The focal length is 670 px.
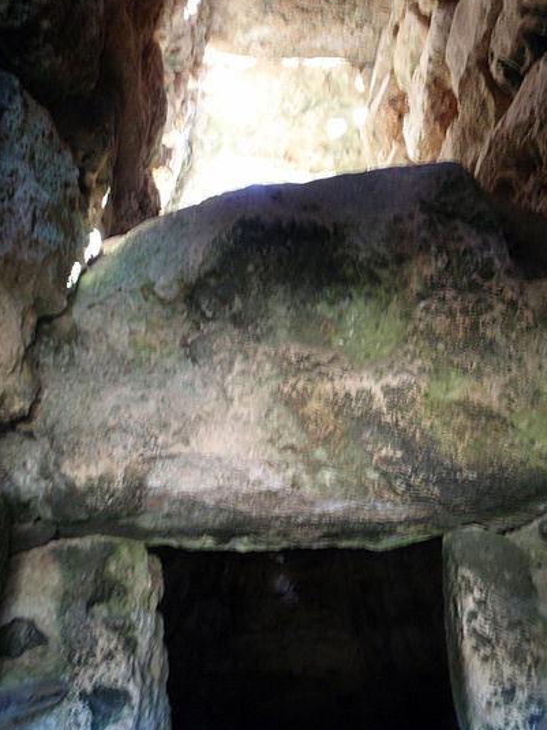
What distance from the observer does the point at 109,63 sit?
1.65 m

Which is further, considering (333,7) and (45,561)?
(333,7)

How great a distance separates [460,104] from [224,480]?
1790 mm

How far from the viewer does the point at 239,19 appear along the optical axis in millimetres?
4159

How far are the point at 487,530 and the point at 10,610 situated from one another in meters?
0.89

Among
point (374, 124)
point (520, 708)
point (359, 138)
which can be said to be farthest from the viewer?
point (359, 138)

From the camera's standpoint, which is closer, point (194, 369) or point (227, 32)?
point (194, 369)

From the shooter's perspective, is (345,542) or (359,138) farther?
(359,138)

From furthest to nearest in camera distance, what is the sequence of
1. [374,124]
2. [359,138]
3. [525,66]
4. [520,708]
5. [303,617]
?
[359,138] → [374,124] → [303,617] → [525,66] → [520,708]

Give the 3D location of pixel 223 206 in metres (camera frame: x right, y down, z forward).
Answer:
(-0.10, -0.31, 1.29)

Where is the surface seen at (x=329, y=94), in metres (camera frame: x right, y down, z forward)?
(0.44, -2.13, 5.21)

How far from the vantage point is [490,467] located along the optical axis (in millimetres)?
1190

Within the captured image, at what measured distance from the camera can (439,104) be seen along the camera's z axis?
8.88 ft

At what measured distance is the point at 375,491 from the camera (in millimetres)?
1218

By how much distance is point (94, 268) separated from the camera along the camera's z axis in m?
1.37

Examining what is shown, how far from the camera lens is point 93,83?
1.44m

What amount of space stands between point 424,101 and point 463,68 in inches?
20.8

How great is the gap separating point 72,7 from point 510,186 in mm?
1181

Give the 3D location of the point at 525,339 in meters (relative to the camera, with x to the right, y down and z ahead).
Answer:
(0.45, -0.05, 1.18)

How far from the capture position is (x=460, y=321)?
1195 mm

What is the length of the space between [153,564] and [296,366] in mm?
514

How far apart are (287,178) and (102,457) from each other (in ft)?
15.7

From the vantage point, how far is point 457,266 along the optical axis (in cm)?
121
